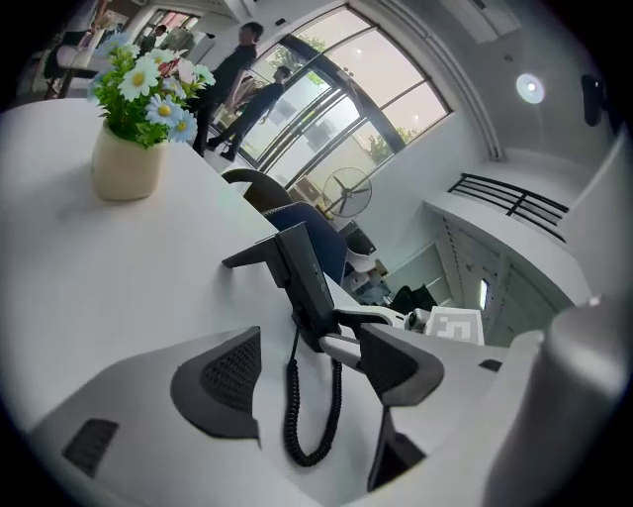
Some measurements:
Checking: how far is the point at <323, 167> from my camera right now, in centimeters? 274.7 centimeters
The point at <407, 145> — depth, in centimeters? 230.8 centimeters
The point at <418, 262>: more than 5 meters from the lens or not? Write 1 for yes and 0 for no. 0
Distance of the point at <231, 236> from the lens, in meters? 0.245 meters
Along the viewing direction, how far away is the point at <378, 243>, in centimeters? 320.7 centimeters
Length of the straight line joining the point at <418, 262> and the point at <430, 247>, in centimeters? 50.8 centimeters
